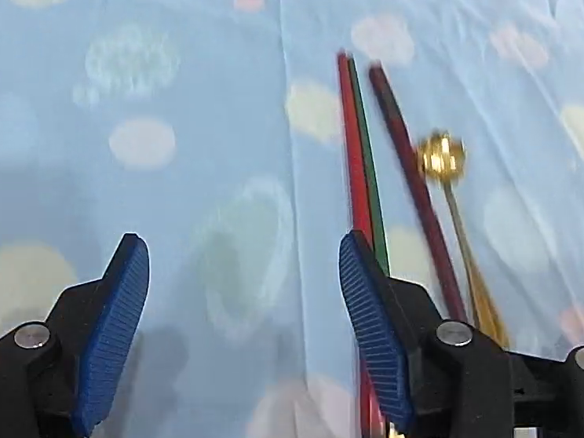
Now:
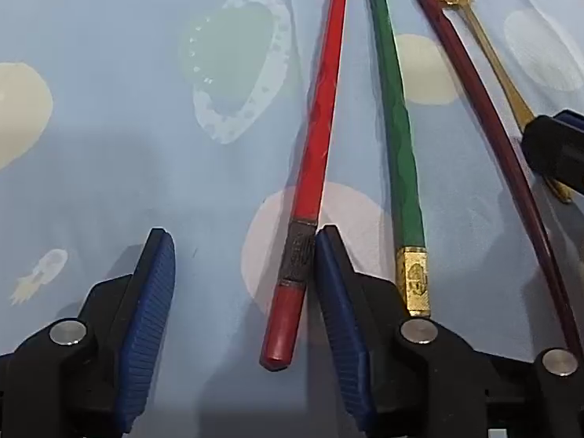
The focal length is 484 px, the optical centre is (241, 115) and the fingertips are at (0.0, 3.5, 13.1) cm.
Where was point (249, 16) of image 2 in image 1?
[257, 214]
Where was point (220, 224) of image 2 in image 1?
[227, 412]
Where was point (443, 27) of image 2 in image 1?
[428, 218]
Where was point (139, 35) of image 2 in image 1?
[157, 227]
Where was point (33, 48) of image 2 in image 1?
[59, 236]
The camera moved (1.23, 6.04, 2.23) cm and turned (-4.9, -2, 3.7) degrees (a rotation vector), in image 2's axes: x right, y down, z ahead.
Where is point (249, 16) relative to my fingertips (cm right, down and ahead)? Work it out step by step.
Same point in image 1: (257, 214)
Lens distortion: small
With the camera's turn undone = (257, 214) rotated by (4.9, 2, -3.7) degrees = (279, 170)
Shift in y = 170 - 16 = 154 px
Pixels from centre = 170 - 115 = 55 px
Depth = (focal length * move down - pixels from centre * move ahead) / shift = (484 * 6.04 - 55 * 2.23) / 154 = (2923.36 - 122.65) / 154 = 2800.71 / 154 = 18.2 cm
Right of the camera = (x - centre x) * depth / focal length = (249 - 241) * 18.2 / 484 = 0.3 cm
Down from the camera = (y - centre y) * depth / focal length = (16 - 115) * 18.2 / 484 = -3.7 cm
From the fingertips = (right, down, depth) - fingertips = (0.3, -3.7, 18.2) - (0.0, 3.5, 13.1) = (0.3, -7.2, 5.1) cm
Between the fingers? no
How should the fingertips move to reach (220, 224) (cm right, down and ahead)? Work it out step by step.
Same point in image 1: (227, 412)
Lens distortion: too large to triangulate
Depth by eye: about 13.0 cm
Right of the camera = (x - centre x) * depth / focal length = (220 - 241) * 13.0 / 484 = -0.6 cm
Down from the camera = (y - centre y) * depth / focal length = (224 - 115) * 13.0 / 484 = 2.9 cm
From the fingertips = (right, down, depth) - fingertips = (-0.6, 2.9, 13.0) - (0.0, 3.5, 13.1) = (-0.6, -0.6, -0.1) cm
Between the fingers? yes
